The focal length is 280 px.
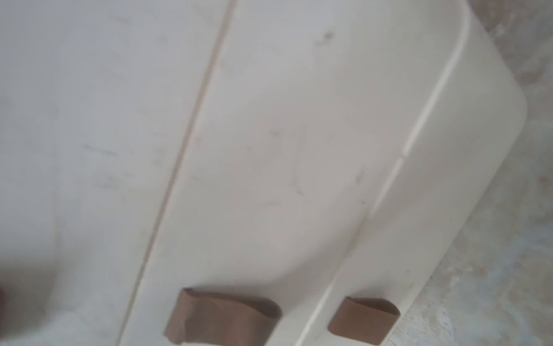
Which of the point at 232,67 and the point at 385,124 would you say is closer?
the point at 232,67

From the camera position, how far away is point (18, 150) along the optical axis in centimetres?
6.2

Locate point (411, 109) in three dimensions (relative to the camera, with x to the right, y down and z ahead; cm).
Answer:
(5.0, -2.2, 10.1)

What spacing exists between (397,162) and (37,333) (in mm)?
127

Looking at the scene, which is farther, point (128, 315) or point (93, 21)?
point (128, 315)

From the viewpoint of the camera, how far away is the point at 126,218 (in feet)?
0.256

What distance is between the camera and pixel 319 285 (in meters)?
0.121

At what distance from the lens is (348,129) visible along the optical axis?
0.092 m

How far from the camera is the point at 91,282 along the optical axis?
3.23 inches

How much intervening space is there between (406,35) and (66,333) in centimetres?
13.0

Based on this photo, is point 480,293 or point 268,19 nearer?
point 268,19

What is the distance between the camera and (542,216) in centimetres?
12.3

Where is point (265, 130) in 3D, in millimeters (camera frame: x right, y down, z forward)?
(-3, -11, 82)

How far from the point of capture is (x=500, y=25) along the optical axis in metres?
0.163

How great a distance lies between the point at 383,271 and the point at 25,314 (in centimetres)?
13.5

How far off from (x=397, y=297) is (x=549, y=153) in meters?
0.103

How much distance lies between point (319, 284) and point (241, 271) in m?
0.039

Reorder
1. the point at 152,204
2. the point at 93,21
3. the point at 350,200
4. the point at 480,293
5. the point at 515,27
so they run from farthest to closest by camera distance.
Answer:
the point at 515,27
the point at 480,293
the point at 350,200
the point at 152,204
the point at 93,21

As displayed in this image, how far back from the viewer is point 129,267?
0.085 meters

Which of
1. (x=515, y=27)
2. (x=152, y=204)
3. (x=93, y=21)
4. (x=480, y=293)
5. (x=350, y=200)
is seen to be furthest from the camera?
(x=515, y=27)

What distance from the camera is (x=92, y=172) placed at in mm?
70

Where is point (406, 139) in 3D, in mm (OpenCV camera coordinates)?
(51, -12, 107)
